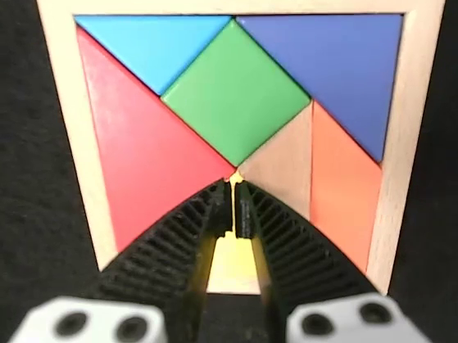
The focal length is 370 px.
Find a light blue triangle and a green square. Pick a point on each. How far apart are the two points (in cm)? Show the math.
Light blue triangle: at (157, 45), depth: about 11.9 cm
Green square: at (233, 96), depth: about 12.5 cm
Gap across the image: about 2.9 cm
Depth gap = 12.5 - 11.9 = 0.6 cm
Distance = sqrt(gap across the image^2 + depth gap^2) = sqrt(2.9^2 + 0.6^2) = 3.0 cm
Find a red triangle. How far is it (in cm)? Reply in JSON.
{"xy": [157, 163], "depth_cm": 13.7}
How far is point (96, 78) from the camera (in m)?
0.125
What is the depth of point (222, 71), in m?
0.122
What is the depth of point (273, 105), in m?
0.125
